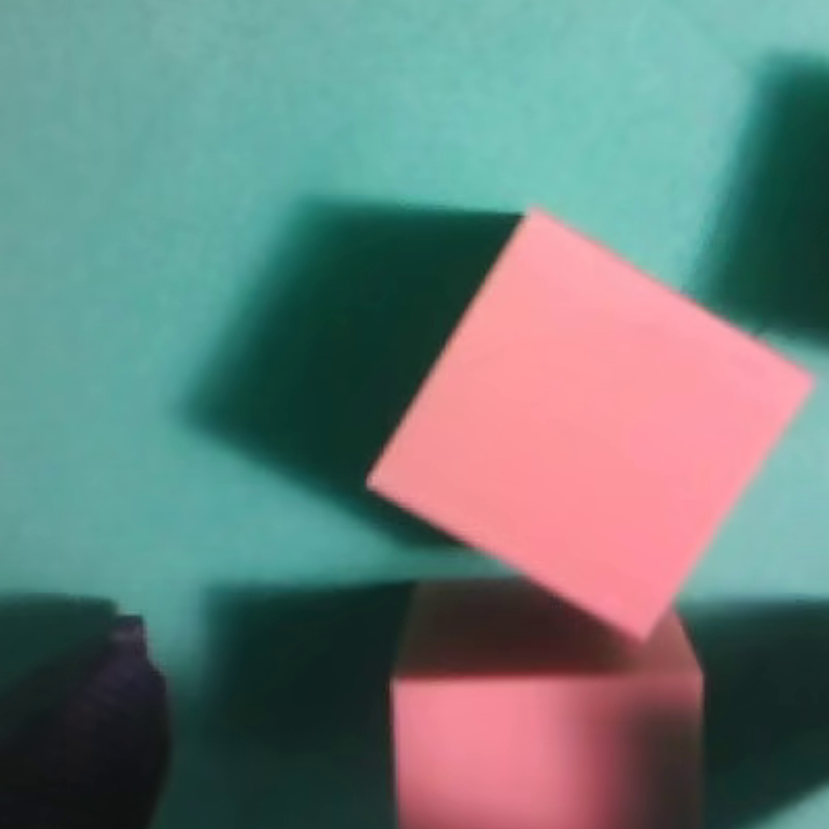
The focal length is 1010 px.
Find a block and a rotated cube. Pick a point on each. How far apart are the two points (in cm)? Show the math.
Block: pixel (548, 759), depth ≈ 9.9 cm
Rotated cube: pixel (587, 417), depth ≈ 9.5 cm
Difference in the image plane ≈ 3.4 cm
Depth difference = 9.9 - 9.5 = 0.4 cm
Total distance = sqrt(difference in the image plane^2 + depth difference^2) = sqrt(3.4^2 + 0.4^2) = 3.4 cm
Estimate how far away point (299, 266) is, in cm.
12.1
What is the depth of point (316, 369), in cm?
12.3
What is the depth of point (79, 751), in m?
0.10
